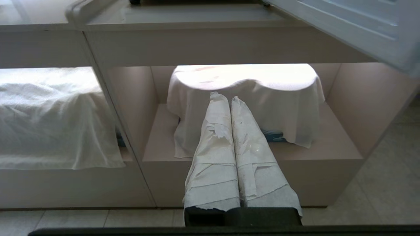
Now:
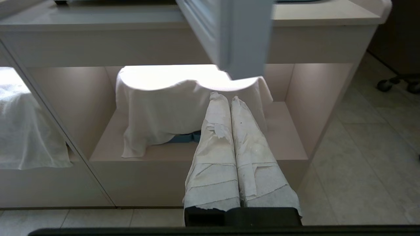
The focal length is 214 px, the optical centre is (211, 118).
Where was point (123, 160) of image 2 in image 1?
[176, 160]
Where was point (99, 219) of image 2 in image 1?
[140, 220]
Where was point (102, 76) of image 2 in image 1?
[149, 76]
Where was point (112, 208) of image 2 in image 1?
[152, 209]
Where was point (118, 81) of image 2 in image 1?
[174, 81]
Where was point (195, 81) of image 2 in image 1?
[254, 80]
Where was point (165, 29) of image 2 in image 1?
[257, 27]
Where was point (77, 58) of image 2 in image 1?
[159, 57]
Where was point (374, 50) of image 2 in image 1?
hidden
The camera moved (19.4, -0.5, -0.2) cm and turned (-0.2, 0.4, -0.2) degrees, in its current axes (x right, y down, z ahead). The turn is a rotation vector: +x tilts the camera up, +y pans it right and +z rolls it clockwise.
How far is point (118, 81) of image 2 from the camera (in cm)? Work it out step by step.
Match in image 1: (174, 81)
Lens distortion: small
With the camera's turn undone = (174, 81) rotated by (0.2, -0.4, 0.2) degrees = (173, 80)
Parallax in x = 173 - 118 = 55 px
Pixels from centre = 173 - 211 = -38 px
Depth = (focal length * move right - pixels from centre * move ahead) / parallax = (214 * 19.4 - (-38) * (-0.2)) / 55 = (4151.6 - 7.6) / 55 = 4144 / 55 = 75.3 cm
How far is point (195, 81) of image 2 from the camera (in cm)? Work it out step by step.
Match in image 1: (254, 80)
Lens distortion: small
With the camera's turn undone = (254, 80) rotated by (0.2, -0.4, 0.2) degrees = (253, 79)
Parallax in x = 253 - 195 = 58 px
Pixels from centre = 253 - 211 = 42 px
Depth = (focal length * move right - pixels from centre * move ahead) / parallax = (214 * 19.4 - 42 * (-0.2)) / 58 = (4151.6 - (-8.4)) / 58 = 4160 / 58 = 71.7 cm
